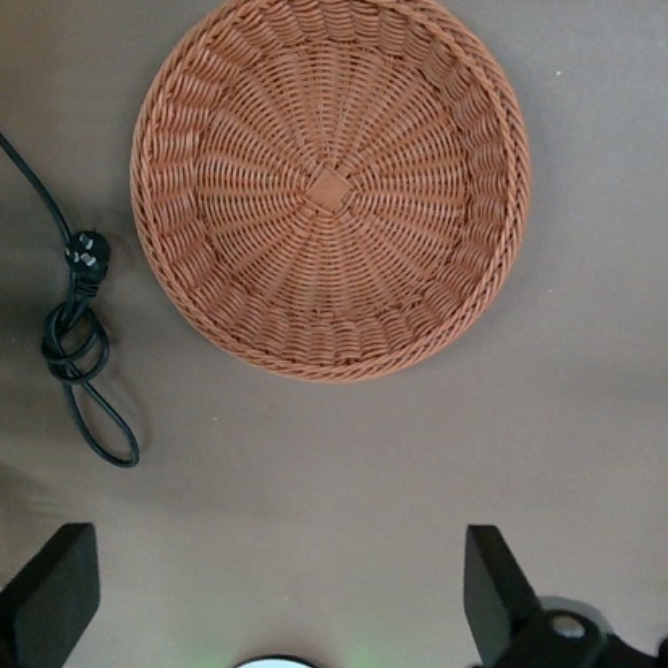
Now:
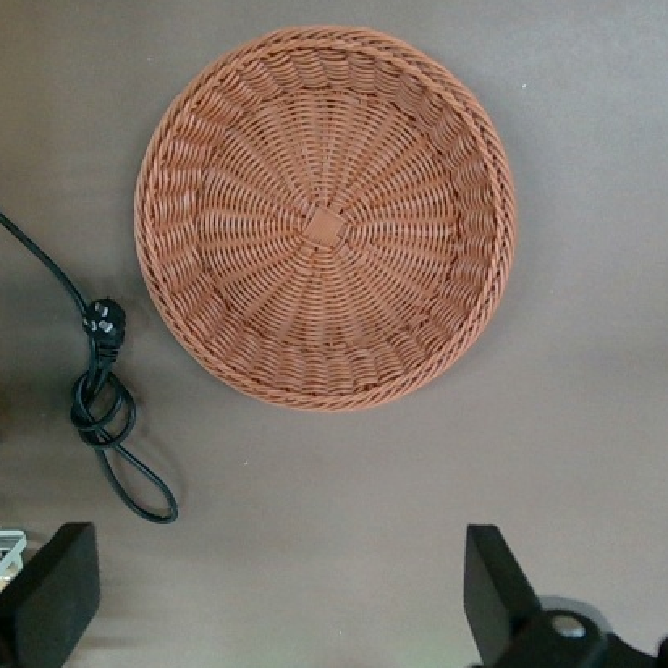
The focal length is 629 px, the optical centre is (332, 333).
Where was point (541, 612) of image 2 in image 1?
on the gripper
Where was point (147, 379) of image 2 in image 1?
[125, 319]
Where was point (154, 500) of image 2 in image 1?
[116, 443]
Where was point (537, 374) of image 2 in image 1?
[522, 372]
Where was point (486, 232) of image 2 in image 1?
[494, 220]
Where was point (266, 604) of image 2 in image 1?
[216, 560]
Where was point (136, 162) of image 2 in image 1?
[141, 91]
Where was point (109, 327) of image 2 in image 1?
[91, 261]
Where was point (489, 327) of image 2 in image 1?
[481, 318]
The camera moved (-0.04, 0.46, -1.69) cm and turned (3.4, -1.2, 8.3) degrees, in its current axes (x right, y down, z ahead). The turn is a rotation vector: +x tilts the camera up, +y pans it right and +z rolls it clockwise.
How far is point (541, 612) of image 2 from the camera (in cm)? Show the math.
Match in image 1: it moves with the camera, so can't triangulate
Depth ~ 11.2 cm
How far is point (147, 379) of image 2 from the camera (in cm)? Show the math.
Match in image 1: (125, 319)
Lens distortion: small
Without the rotation = (125, 319) rotated by (-3.4, 1.2, -8.3) degrees = (142, 385)
Disparity in y = 385 - 379 = 6 px, too small to triangulate
Depth ~ 58.0 cm
